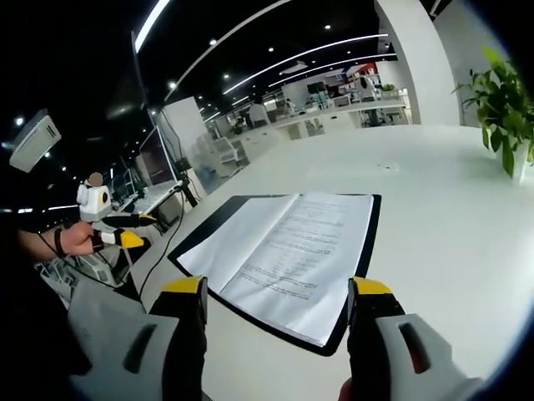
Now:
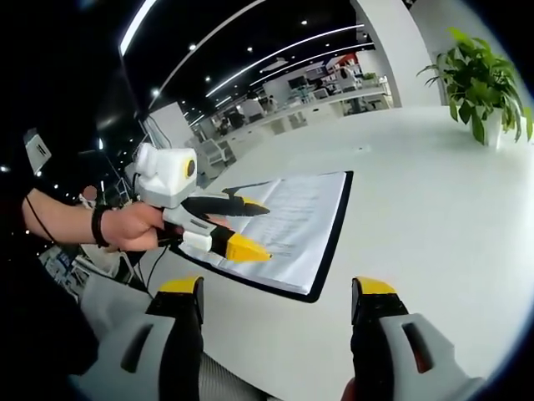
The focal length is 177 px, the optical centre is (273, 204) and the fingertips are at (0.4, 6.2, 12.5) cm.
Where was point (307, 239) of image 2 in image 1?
[328, 279]
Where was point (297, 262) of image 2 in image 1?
[315, 309]
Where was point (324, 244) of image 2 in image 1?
[348, 287]
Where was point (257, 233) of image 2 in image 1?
[268, 261]
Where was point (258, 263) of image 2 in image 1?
[268, 301]
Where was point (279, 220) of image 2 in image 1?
[296, 248]
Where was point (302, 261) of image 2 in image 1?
[321, 307]
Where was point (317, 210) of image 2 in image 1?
[341, 242]
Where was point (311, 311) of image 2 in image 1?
[326, 363]
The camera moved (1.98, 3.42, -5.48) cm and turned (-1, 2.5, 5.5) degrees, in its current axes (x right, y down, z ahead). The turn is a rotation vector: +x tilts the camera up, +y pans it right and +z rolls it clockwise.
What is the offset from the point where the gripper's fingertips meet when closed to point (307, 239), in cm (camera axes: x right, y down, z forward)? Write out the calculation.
Match in image 1: (328, 279)
Lens distortion: too large to triangulate
Depth ≈ 26.9 cm
Right of the camera ≈ 5.3 cm
Down from the camera ≈ 5.5 cm
From the fingertips = (right, down, depth) - fingertips = (5.3, 5.5, 26.9) - (0.4, 6.2, 12.5) = (4.9, -0.7, 14.4) cm
Between the fingers? no
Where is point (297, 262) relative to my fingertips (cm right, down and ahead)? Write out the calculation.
Match in image 1: (315, 309)
Lens distortion: too large to triangulate
Depth ≈ 23.5 cm
Right of the camera ≈ 3.3 cm
Down from the camera ≈ 8.1 cm
From the fingertips = (right, down, depth) - fingertips = (3.3, 8.1, 23.5) - (0.4, 6.2, 12.5) = (2.9, 1.9, 11.0) cm
Between the fingers? no
